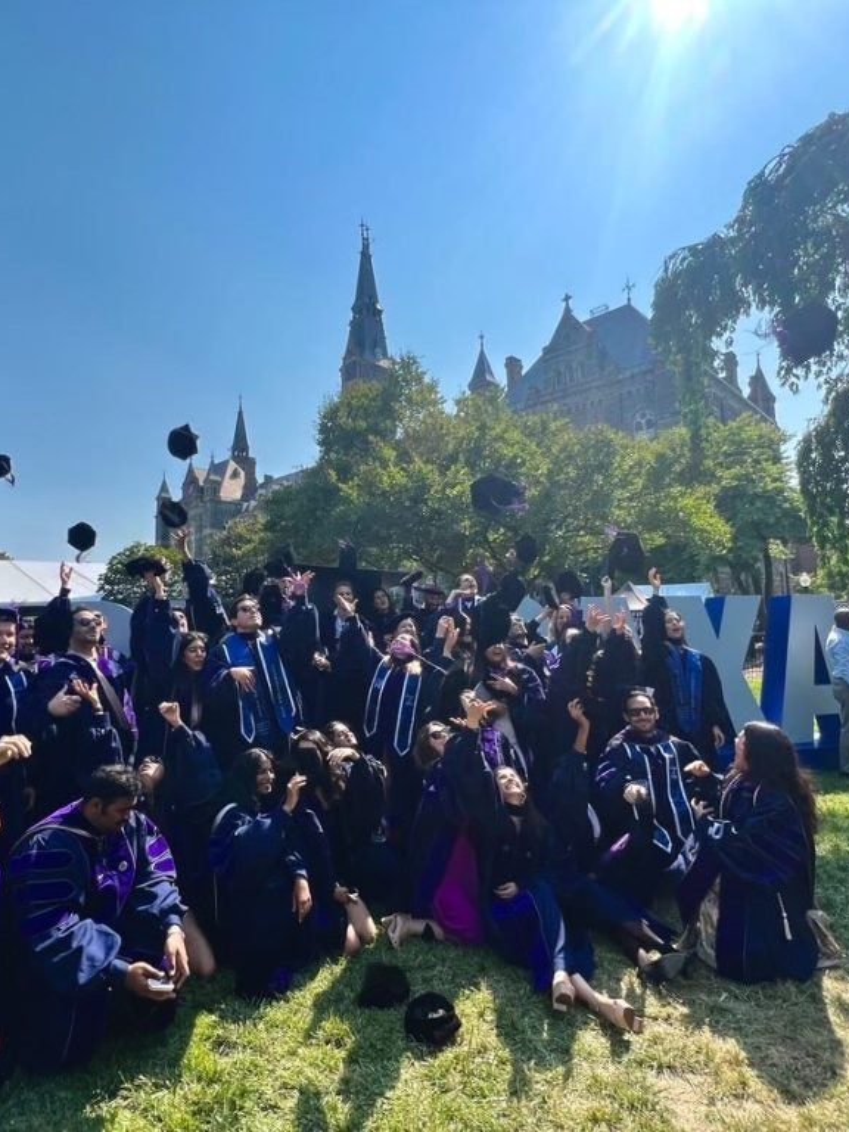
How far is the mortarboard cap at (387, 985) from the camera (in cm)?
360.7
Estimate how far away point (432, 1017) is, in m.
3.291
